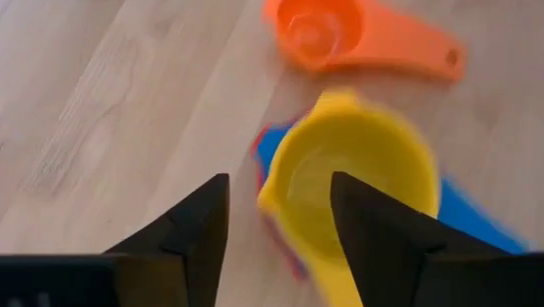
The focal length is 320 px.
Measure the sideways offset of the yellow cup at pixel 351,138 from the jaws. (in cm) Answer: right by 4
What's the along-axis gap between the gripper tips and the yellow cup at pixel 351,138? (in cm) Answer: 6
